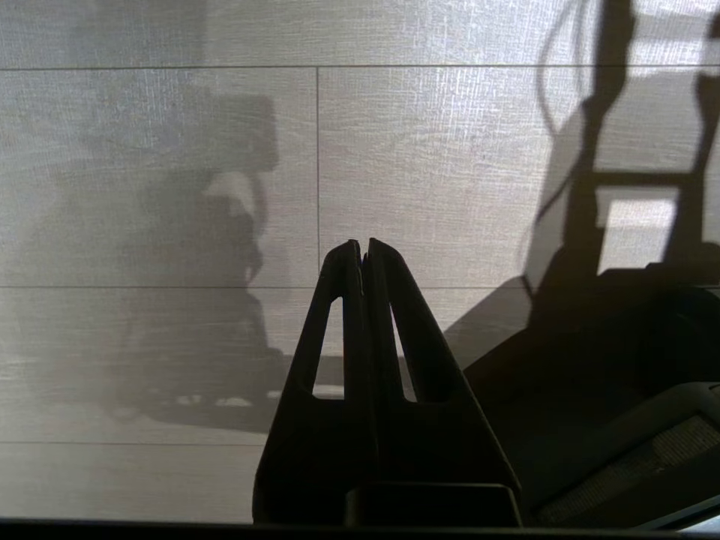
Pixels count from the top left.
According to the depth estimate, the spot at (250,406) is 0.518 m from the camera.
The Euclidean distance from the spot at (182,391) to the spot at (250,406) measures 0.074 m.
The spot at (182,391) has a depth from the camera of 0.507 m.
